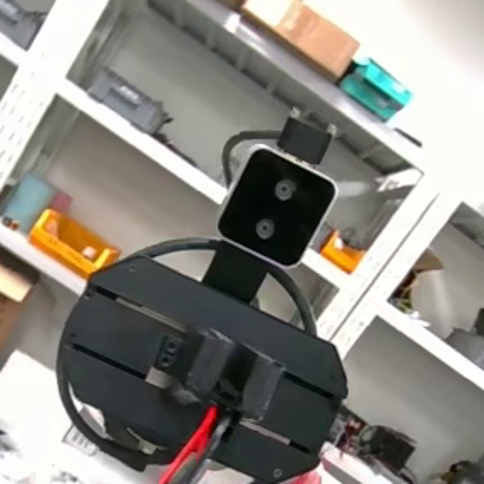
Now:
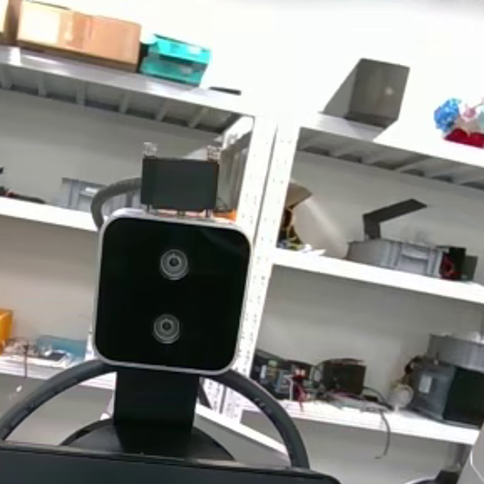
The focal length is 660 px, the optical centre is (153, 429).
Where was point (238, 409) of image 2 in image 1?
hidden
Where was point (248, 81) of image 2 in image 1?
[434, 139]
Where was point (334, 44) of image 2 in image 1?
out of view
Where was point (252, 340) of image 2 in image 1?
hidden
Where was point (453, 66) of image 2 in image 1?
out of view
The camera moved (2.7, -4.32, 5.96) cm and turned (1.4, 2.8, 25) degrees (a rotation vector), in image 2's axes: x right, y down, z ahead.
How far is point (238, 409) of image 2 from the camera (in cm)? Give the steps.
Match in image 1: hidden, so can't triangulate
Estimated depth ≈ 241.1 cm
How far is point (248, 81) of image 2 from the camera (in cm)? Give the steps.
Match in image 1: (434, 139)
Lens distortion: too large to triangulate
Estimated depth ≈ 262.4 cm
